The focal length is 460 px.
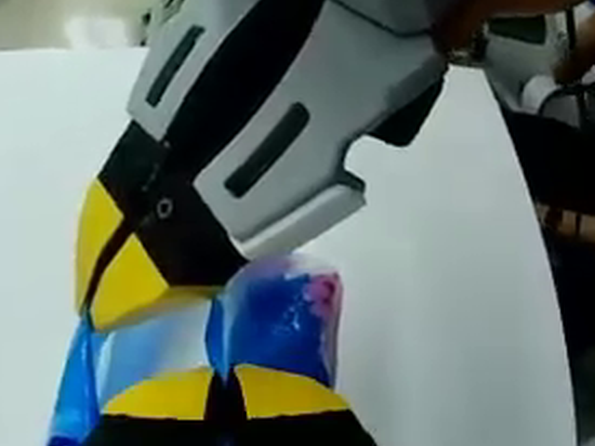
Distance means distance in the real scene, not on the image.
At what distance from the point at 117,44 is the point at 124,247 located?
8.179 ft

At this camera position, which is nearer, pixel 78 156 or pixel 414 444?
pixel 414 444

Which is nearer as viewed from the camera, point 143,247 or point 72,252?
point 143,247

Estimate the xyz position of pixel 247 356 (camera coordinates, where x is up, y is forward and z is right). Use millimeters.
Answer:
(-39, 128, -13)

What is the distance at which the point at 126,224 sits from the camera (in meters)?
0.124

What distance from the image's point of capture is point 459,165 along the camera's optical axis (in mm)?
440

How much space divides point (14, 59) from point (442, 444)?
749 millimetres

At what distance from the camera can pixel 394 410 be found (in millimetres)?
283

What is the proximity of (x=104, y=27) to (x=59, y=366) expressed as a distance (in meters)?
2.635

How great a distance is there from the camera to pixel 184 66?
118mm

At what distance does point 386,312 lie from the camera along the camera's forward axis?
13.10 inches

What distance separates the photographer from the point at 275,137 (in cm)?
10.3

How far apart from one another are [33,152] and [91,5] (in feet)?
9.205

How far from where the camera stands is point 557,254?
2.254 feet

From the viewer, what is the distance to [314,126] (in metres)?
0.097

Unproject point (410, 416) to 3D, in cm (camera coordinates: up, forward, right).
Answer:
(-12.9, 28.0, 7.7)

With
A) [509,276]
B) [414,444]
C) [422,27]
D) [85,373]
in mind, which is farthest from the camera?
[509,276]

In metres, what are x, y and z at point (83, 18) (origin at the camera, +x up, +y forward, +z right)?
(1.300, 2.489, -1.355)

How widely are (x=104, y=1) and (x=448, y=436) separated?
3.225m

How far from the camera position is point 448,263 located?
0.363 meters

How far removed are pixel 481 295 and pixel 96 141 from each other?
1.333 ft

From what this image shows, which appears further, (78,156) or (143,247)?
(78,156)

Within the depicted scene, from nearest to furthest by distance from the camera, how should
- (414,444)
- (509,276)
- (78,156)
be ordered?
(414,444) → (509,276) → (78,156)
